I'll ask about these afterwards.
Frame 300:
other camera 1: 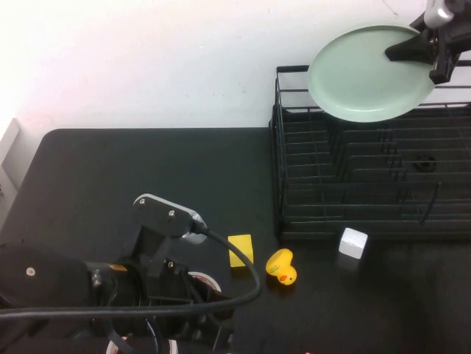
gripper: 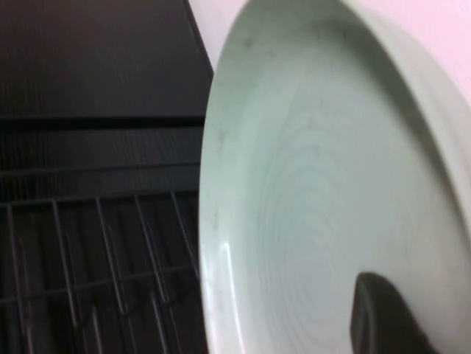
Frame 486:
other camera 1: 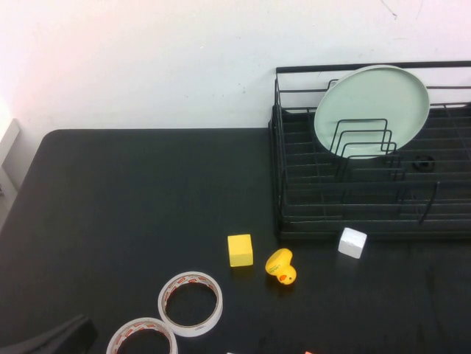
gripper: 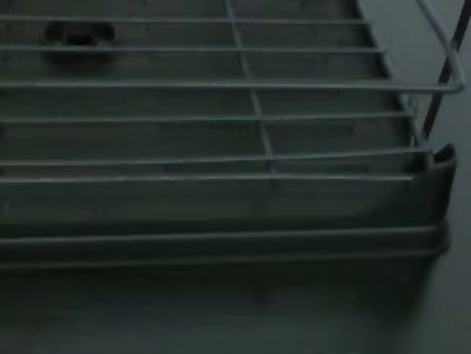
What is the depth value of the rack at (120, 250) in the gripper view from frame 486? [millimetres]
380 mm or so.
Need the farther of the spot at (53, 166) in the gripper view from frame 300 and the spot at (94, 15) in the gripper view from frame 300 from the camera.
The spot at (94, 15) in the gripper view from frame 300, by depth.
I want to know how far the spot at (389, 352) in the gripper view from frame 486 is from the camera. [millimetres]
I'd estimate 352 mm.
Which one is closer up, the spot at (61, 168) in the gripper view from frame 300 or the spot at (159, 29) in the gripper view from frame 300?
That's the spot at (61, 168) in the gripper view from frame 300.
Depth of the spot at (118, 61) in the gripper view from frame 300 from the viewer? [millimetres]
431 mm from the camera.
